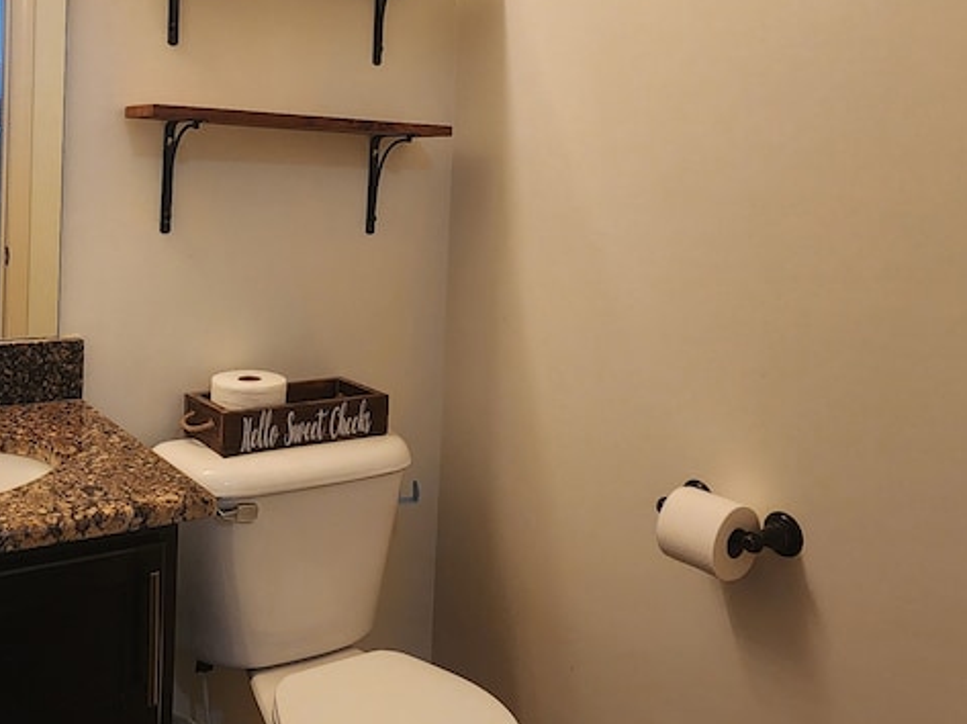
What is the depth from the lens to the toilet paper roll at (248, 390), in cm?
182.0
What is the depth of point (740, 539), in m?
1.50
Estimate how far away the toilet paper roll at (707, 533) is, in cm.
151.6
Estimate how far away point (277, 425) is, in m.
1.83
